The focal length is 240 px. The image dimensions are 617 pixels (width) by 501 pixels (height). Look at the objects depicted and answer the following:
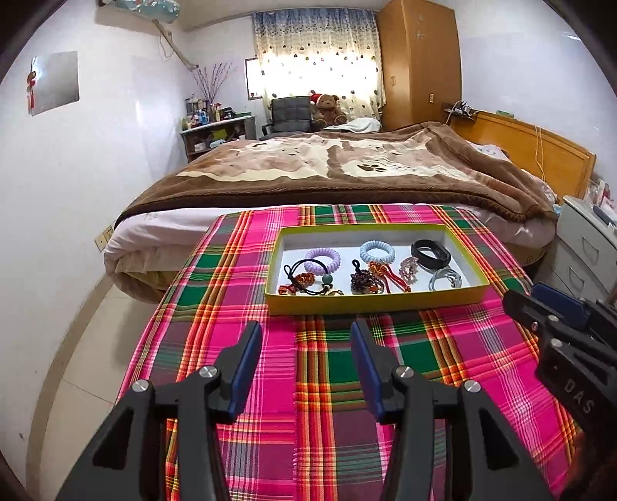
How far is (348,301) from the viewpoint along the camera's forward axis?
0.810ft

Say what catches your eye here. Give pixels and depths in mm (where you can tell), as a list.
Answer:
- black band [430, 254]
- grey hair tie [445, 279]
- plaid cloth [328, 385]: 197 mm
- red knotted cord [385, 271]
- blue coil hair tie [378, 251]
- purple coil hair tie [322, 259]

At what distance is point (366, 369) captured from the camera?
85 millimetres

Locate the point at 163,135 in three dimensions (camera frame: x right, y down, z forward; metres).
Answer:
(-1.295, -1.190, 1.651)

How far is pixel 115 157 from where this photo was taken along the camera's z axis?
3.626ft

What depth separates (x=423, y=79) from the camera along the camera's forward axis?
1361mm

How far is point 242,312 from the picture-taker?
274mm

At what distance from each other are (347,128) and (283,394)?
7.859 feet

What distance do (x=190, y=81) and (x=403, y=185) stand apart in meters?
2.759

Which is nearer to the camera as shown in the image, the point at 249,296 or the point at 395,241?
the point at 249,296

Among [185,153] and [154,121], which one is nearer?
[154,121]

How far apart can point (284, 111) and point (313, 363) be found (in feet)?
8.541

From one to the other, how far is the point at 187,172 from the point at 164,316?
0.774m

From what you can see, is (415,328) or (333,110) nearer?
(415,328)

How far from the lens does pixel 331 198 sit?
0.596 metres

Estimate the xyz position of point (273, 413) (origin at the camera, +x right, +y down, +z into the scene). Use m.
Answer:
(-0.027, 0.130, 0.177)

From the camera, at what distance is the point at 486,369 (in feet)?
0.587

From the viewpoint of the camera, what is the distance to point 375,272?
0.305m
